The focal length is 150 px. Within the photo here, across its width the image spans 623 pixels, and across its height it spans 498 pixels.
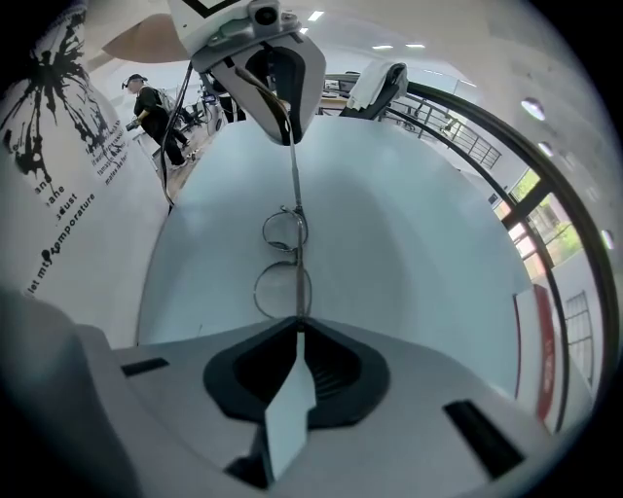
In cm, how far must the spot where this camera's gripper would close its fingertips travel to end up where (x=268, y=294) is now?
4.8

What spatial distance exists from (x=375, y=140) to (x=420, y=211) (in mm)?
319

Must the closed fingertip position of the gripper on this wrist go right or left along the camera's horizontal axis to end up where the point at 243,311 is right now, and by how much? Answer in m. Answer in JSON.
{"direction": "left", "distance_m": 0.054}

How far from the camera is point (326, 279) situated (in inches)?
5.99

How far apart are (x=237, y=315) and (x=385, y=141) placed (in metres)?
0.586

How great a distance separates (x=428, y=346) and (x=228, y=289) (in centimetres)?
22.6

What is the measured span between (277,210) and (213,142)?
40.0cm

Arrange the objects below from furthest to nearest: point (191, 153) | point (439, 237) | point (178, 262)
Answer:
point (191, 153) > point (439, 237) > point (178, 262)

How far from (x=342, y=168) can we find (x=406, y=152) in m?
0.287

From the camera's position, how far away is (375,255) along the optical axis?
0.168m

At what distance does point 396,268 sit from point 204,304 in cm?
22.2

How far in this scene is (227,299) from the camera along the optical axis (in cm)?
13.8

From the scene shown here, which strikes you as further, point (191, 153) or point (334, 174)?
point (191, 153)

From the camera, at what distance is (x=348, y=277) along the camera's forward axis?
0.153 m

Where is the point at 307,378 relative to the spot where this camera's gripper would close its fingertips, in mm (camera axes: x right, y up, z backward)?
(9, -62, 3)

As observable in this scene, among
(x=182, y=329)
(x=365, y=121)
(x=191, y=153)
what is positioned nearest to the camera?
(x=182, y=329)

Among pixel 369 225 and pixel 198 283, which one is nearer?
pixel 198 283

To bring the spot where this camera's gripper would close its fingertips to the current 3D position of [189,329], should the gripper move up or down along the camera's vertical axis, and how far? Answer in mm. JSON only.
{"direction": "down", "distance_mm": 32}

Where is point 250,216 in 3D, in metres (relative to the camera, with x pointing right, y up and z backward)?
(-0.076, 0.044, -0.196)

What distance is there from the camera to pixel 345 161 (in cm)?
28.1

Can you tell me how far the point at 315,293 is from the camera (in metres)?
0.145

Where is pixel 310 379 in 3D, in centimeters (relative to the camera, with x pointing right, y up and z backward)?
(0.4, -11.5, -10.3)

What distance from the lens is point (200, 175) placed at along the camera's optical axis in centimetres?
25.5

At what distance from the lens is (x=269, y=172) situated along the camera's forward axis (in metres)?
0.253

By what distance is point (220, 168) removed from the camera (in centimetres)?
26.6

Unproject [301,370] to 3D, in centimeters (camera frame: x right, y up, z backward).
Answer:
(-0.3, -10.8, -10.8)

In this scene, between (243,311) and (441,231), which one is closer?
(243,311)
